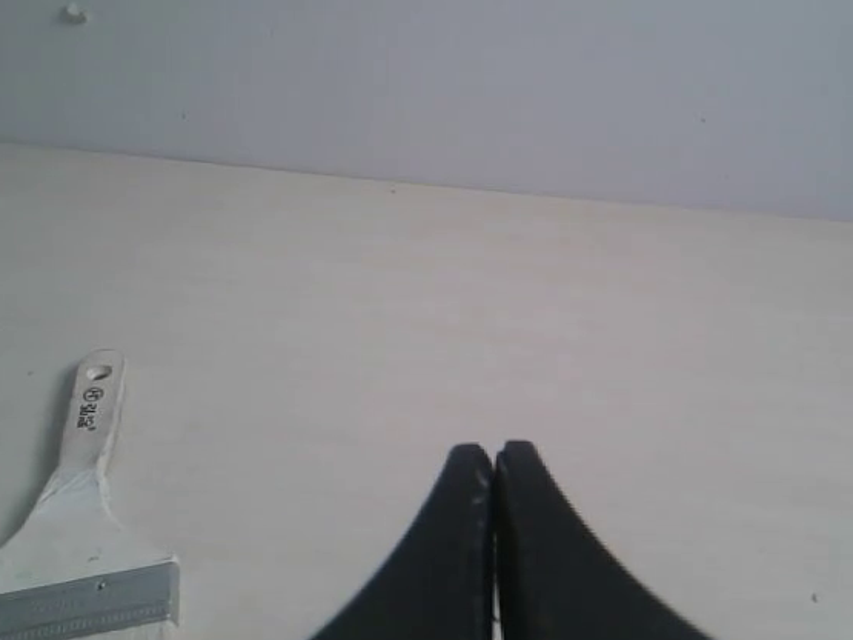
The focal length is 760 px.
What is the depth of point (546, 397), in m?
0.440
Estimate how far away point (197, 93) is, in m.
0.674
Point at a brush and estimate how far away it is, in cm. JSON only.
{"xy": [82, 591], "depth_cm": 30.9}
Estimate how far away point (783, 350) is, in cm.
49.7
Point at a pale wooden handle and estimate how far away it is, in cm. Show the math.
Position in the image: (96, 399)
Opposite edges: (70, 407), (118, 417)
Apparent span = √((118 - 70)² + (417 - 407)²) = 49 px
True span ≈ 2.8 cm
Distance from the camera = focal length × true span / apparent span = 760 × 2.8 / 49 = 43.4 cm
